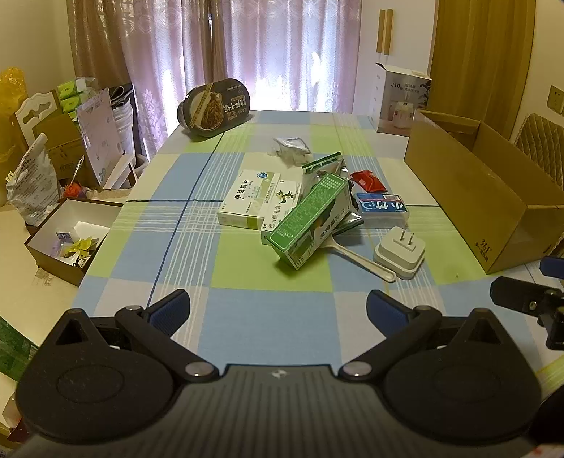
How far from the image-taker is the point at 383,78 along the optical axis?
0.582 meters

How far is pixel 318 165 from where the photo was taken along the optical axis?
468 mm

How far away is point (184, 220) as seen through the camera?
40.1 cm

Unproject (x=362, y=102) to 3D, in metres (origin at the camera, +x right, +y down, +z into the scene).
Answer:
(0.449, -0.698, 1.328)

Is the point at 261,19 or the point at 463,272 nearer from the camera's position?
the point at 463,272

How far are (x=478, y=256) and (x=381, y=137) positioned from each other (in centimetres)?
42.4

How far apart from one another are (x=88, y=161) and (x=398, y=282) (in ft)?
3.883

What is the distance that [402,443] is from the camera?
3.5cm

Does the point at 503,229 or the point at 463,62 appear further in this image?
the point at 463,62

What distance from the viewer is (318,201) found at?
0.307 meters

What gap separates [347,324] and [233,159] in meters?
0.399

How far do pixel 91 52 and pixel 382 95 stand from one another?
180.6 cm

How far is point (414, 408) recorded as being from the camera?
43mm

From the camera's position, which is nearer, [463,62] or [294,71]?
[463,62]

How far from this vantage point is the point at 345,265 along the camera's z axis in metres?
0.342

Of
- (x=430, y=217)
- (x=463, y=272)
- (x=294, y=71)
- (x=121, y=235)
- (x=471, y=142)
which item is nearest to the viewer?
(x=463, y=272)

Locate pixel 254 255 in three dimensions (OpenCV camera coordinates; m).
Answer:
(-0.036, 0.035, 0.353)

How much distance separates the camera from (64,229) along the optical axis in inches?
27.58

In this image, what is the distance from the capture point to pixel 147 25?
1.082 meters

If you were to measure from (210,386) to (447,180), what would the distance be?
488 millimetres

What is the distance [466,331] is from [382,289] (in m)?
0.256

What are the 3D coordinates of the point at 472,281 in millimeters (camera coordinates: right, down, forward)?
(275, 77, 314)

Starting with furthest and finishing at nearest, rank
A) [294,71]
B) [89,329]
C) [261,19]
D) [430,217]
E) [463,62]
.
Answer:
[294,71]
[261,19]
[463,62]
[430,217]
[89,329]
